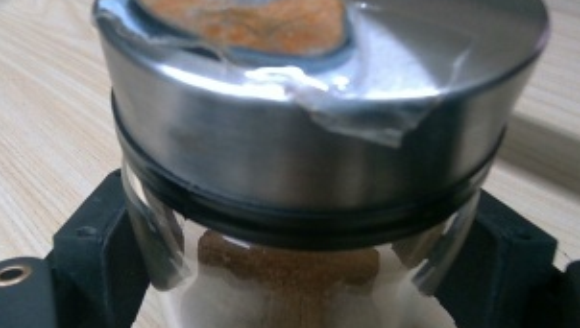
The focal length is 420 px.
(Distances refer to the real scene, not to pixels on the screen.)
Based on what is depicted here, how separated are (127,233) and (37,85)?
0.21m

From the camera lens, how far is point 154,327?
0.12 metres

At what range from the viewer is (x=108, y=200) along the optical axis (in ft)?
0.25

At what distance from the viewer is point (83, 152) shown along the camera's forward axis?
0.639ft

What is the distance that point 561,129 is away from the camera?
210mm

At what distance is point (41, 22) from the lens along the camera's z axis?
294 millimetres

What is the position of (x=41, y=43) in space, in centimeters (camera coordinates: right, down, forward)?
(-17.3, -8.4, 27.2)

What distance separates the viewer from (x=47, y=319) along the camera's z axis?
52 millimetres

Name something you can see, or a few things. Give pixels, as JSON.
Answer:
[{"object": "steel lid", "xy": [319, 58]}]

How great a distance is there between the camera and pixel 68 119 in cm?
21.2

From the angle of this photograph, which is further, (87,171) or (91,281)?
(87,171)

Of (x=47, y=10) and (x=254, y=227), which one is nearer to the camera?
(x=254, y=227)

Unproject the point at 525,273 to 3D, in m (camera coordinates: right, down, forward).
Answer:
(0.040, 0.019, 0.076)

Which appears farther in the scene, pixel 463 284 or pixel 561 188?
pixel 561 188

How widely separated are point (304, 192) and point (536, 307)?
50 mm

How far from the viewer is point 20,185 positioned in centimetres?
17.6

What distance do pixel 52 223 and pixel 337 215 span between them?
0.15 m

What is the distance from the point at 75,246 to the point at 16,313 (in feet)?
0.05
